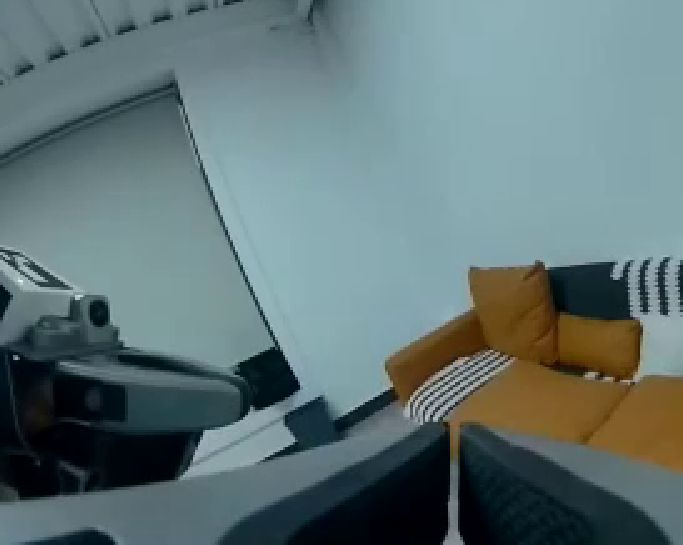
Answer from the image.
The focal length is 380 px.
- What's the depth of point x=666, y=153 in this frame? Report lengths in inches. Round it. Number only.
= 27
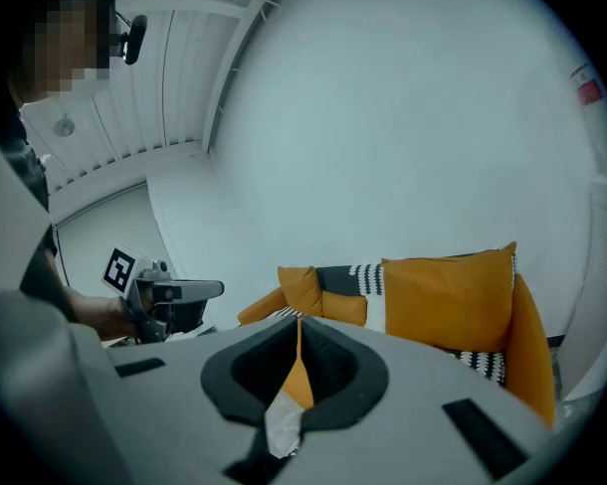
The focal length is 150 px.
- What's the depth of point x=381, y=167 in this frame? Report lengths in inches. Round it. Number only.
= 24
